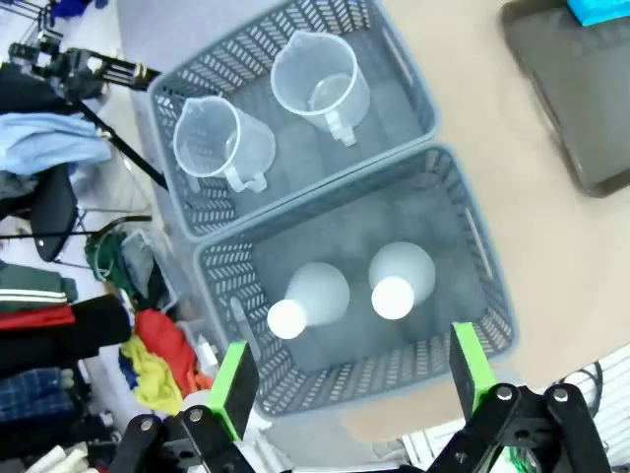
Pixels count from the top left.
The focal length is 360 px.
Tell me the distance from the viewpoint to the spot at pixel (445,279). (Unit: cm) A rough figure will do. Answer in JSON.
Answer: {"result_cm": 43}
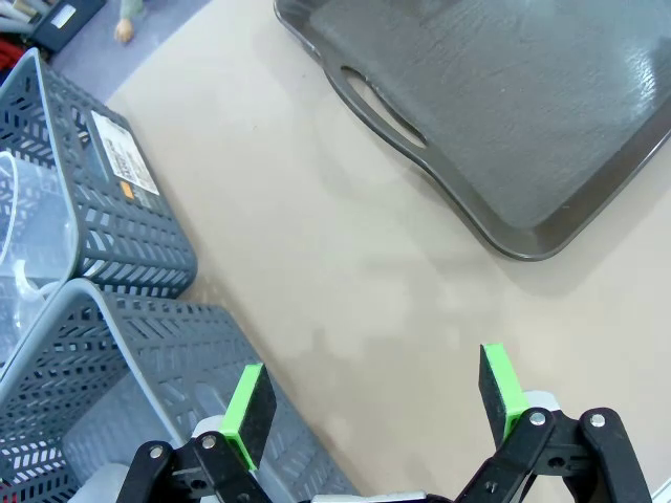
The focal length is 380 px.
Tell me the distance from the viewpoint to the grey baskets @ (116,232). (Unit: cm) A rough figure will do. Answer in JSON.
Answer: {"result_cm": 19}
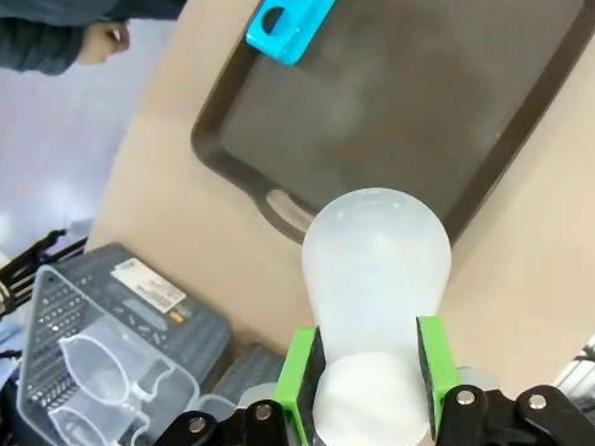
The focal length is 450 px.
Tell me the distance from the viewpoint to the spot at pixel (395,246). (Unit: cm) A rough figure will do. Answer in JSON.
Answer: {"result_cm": 20}
